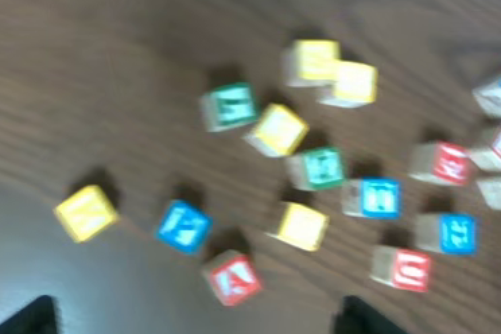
Query: If a gripper meant to grasp the rightmost of the blue block at (x=183, y=228) or the yellow block at (x=303, y=224) in the image slipped onto the other one, which did it end up grasping?
Result: The blue block.
Query: If a robot misplaced the yellow block at (x=303, y=224) onto the blue block at (x=183, y=228)'s location, which direction in the image fixes it, right or left?
Result: Right.
